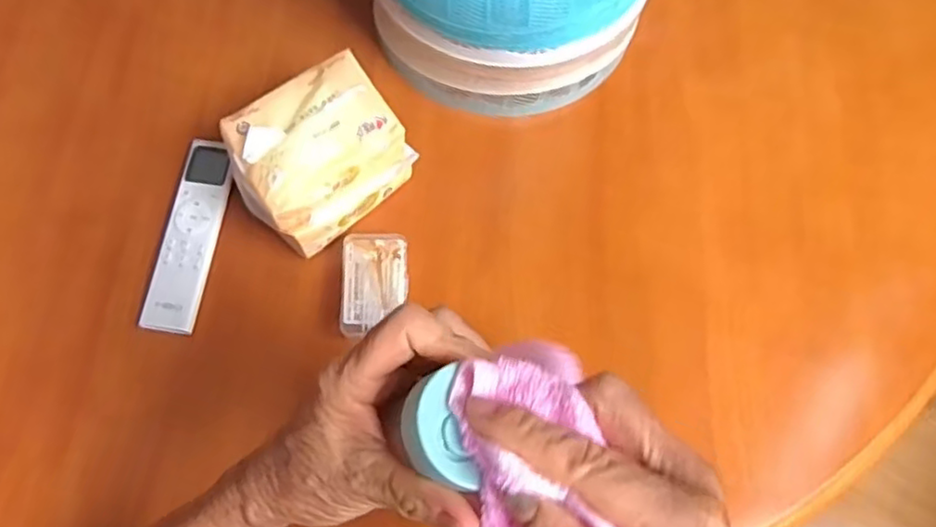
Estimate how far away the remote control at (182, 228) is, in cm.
59.1
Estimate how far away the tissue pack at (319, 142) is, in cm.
56.7
